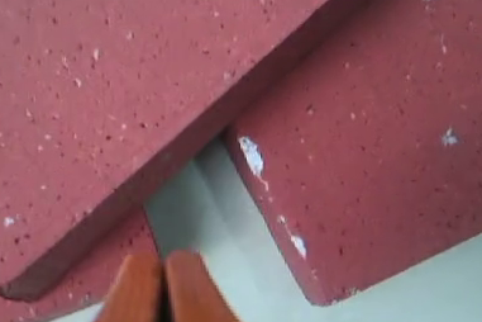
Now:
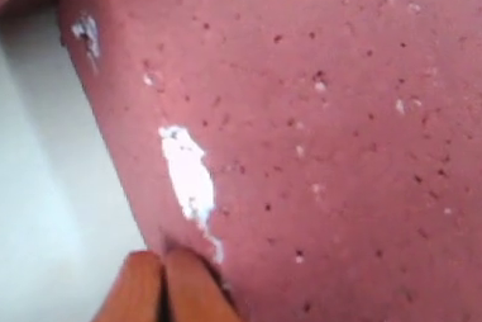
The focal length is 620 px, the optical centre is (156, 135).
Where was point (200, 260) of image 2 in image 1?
on the gripper
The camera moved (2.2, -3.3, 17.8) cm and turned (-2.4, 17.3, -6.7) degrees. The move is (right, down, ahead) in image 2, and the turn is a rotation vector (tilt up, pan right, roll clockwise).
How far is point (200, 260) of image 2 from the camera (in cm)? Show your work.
Same point in image 1: it moves with the camera, so can't triangulate
Depth ≈ 11.0 cm
